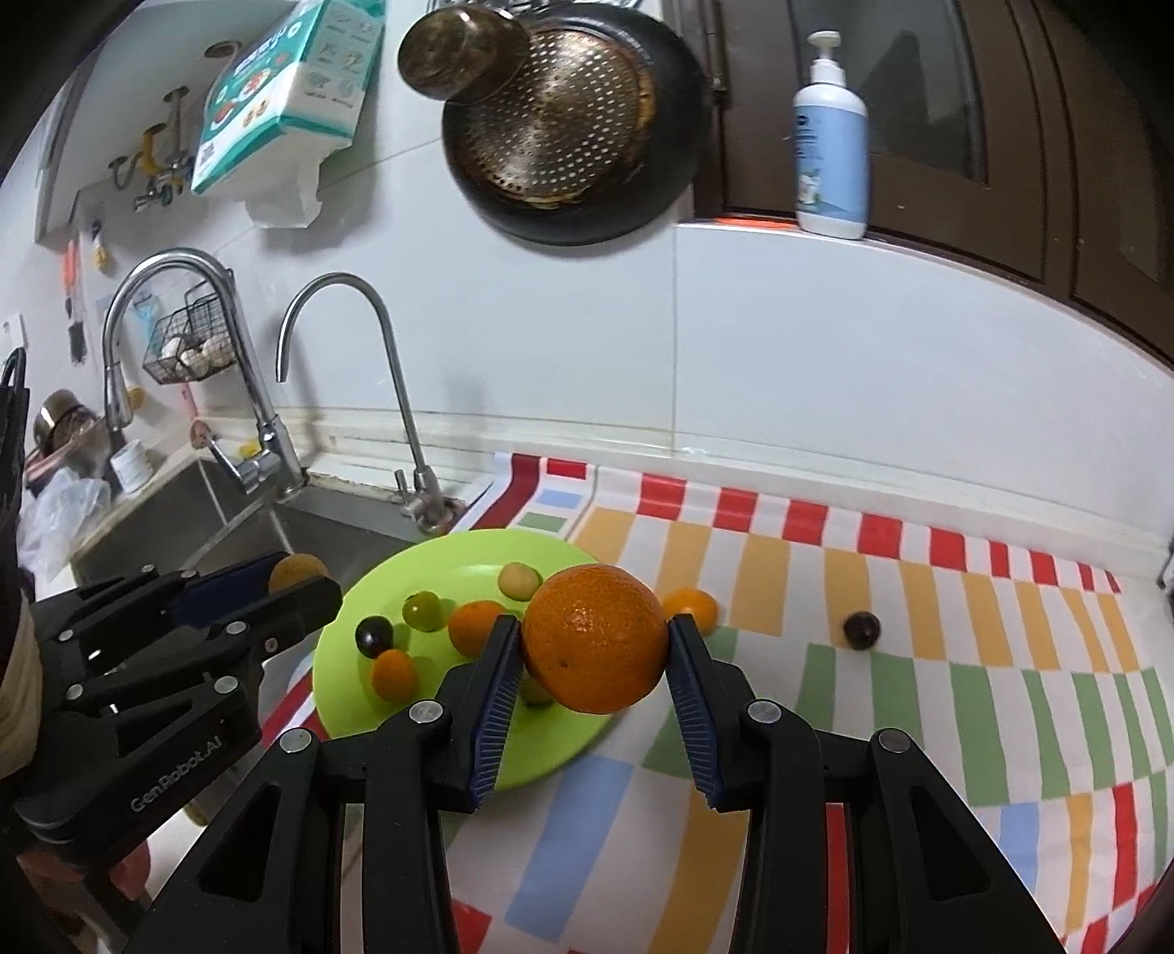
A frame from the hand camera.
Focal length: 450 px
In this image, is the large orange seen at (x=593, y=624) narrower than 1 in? No.
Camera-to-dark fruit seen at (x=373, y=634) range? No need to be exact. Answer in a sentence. The dark fruit seen at (x=373, y=634) lies at roughly 10 in from the camera.
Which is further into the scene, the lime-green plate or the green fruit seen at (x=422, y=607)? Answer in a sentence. From the camera's viewpoint, the farther of the lime-green plate and the green fruit seen at (x=422, y=607) is the lime-green plate.
